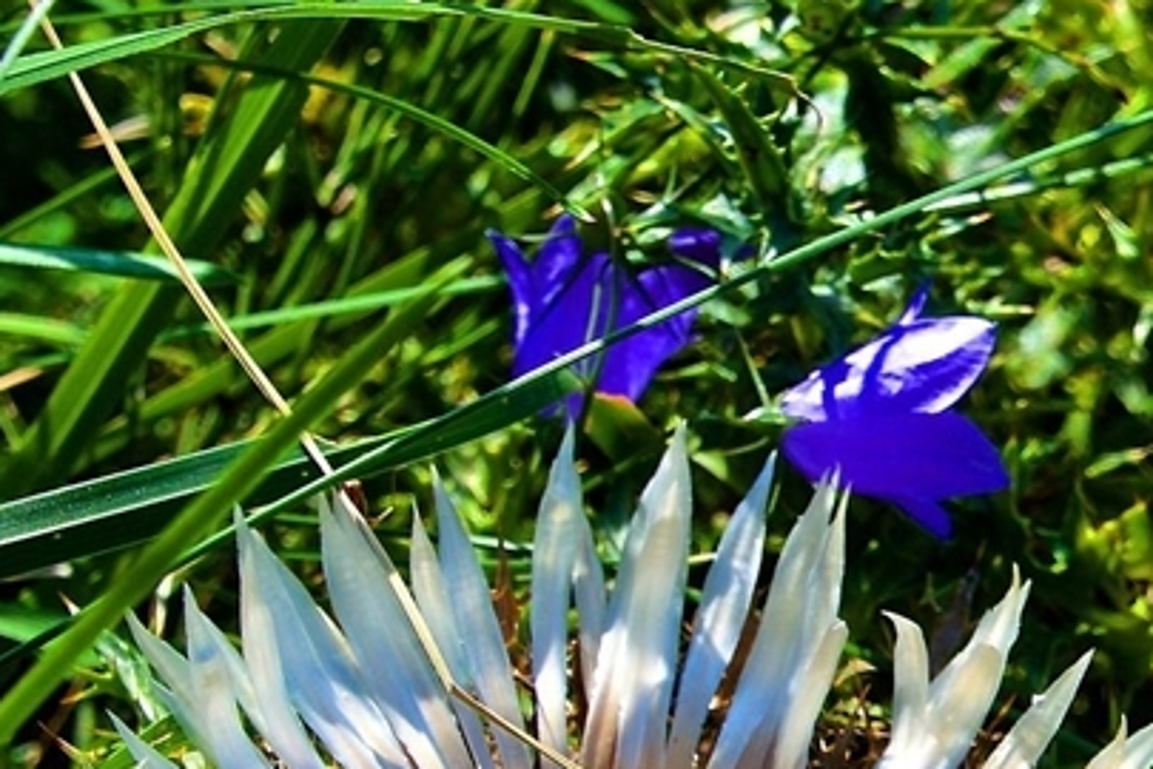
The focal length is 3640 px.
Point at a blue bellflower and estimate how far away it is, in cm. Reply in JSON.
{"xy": [901, 417], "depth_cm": 26.8}
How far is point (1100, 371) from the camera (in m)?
0.296
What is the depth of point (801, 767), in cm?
25.3
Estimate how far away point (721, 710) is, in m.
0.259
